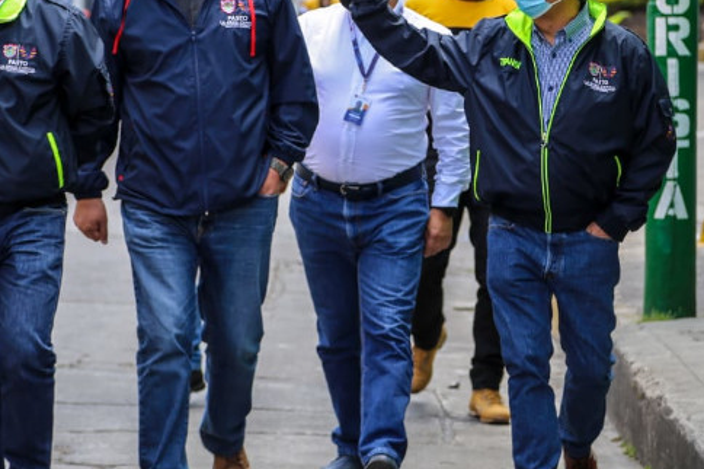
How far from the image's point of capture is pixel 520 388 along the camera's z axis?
37.6 ft

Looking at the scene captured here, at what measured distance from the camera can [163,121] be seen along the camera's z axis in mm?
10993

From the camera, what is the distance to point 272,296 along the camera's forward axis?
21351 millimetres

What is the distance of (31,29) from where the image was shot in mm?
10521

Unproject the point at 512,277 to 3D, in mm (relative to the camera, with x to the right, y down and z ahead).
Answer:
(514, 137, 11424)

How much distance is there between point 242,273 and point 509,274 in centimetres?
86

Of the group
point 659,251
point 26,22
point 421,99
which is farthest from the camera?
point 659,251

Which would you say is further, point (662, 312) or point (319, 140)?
point (662, 312)

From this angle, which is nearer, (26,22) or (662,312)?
(26,22)

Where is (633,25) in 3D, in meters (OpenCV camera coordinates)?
(4.32, -3.21, 54.89)

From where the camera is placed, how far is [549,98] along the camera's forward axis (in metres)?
11.2

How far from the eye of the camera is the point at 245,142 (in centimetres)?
1112

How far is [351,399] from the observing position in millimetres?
12722

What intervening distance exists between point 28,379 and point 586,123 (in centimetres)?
194

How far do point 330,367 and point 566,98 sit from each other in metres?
1.96

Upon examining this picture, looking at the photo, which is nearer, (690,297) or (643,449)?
(643,449)

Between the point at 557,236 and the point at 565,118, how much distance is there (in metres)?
0.41

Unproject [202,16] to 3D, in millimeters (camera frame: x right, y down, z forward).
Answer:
(-461, -672, 11022)

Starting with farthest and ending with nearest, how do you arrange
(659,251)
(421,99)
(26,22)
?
(659,251), (421,99), (26,22)

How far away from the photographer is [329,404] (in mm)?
15789

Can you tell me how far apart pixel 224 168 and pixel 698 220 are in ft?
44.4

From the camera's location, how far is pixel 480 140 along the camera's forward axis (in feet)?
37.8

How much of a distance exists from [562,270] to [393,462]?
915mm
